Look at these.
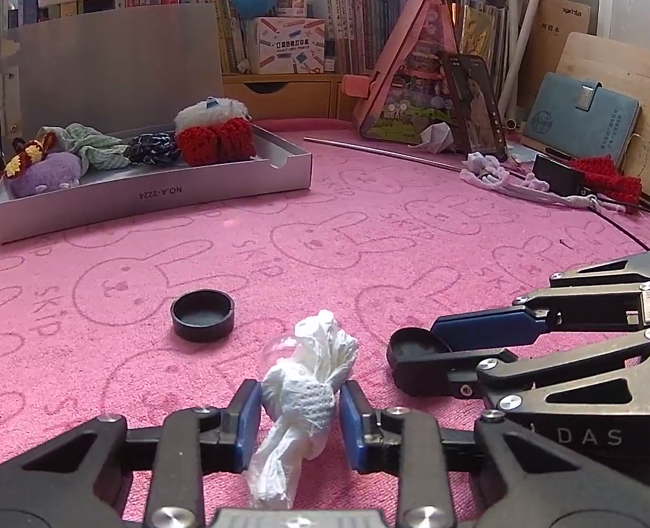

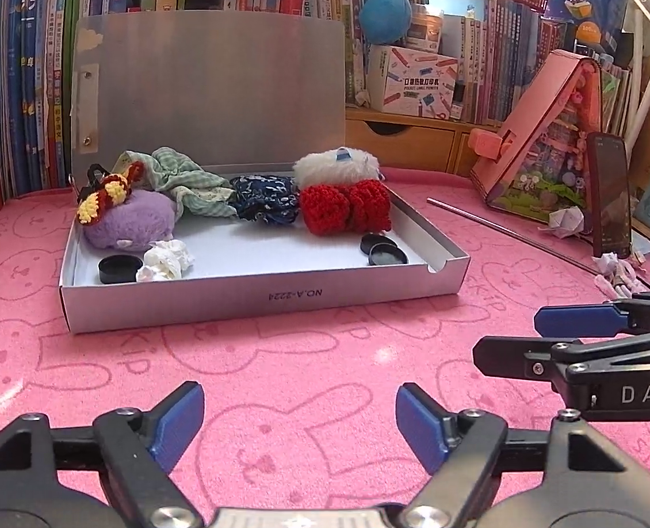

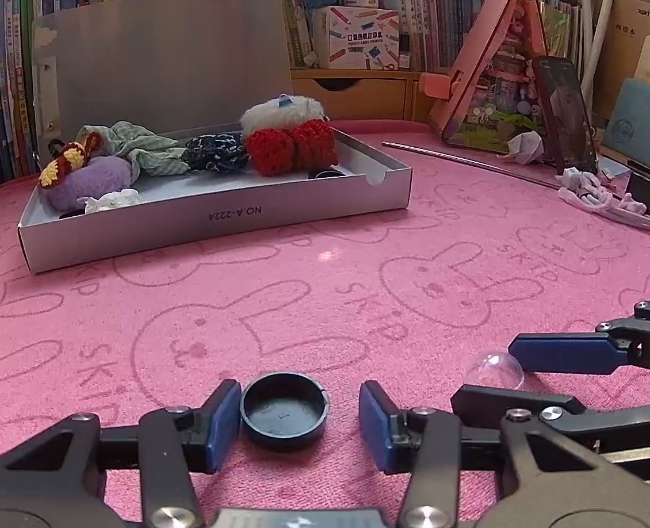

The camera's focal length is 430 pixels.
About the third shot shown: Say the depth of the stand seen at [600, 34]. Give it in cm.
That's 63.6 centimetres.
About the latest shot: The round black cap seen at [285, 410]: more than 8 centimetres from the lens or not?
Yes
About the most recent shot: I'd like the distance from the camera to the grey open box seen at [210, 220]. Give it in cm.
About 28.5 centimetres from the camera.
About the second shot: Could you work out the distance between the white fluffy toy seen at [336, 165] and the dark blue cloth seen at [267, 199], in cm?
They're about 7.6 centimetres apart.
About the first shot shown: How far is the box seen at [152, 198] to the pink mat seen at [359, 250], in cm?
Roughly 17.8 centimetres in a straight line.
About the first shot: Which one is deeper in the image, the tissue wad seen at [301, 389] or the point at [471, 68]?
The point at [471, 68].
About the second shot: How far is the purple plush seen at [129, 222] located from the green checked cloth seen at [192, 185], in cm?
About 8.9 centimetres apart.
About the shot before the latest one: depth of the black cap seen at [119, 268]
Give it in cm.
28.8 centimetres, roughly.
